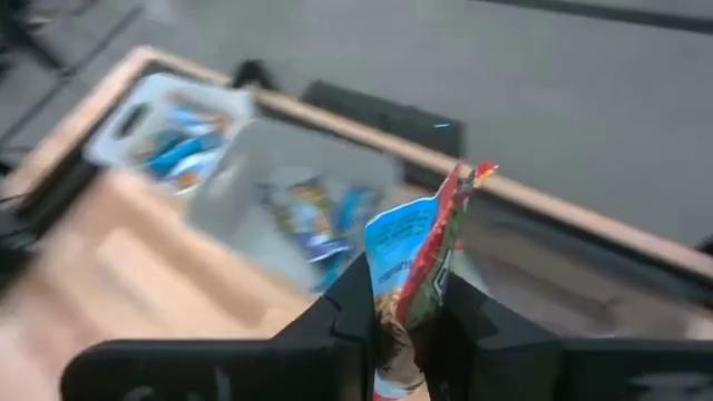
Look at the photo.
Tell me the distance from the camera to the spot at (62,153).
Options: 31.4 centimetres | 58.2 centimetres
58.2 centimetres
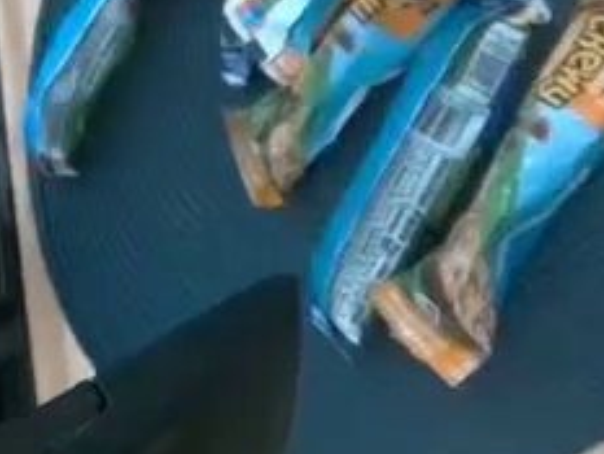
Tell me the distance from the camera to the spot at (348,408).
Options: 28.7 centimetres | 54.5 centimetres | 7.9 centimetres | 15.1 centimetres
28.7 centimetres
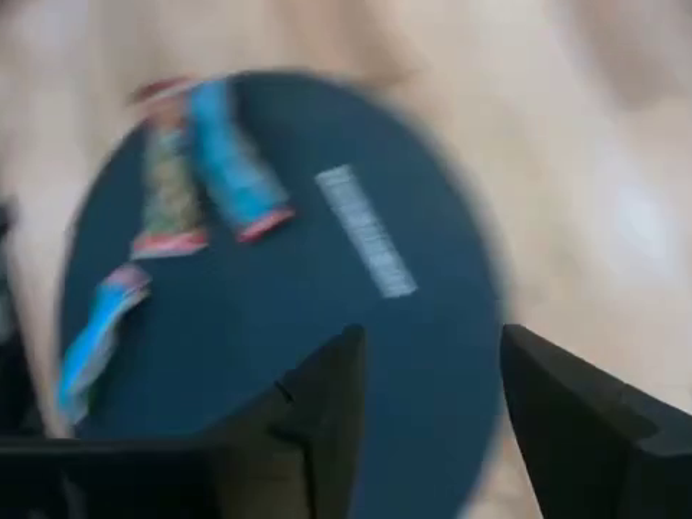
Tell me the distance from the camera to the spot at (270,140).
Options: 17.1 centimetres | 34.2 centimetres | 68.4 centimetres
34.2 centimetres
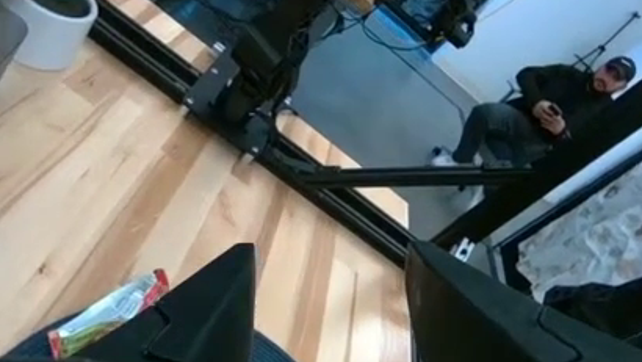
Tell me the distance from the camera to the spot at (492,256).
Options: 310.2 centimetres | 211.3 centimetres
310.2 centimetres
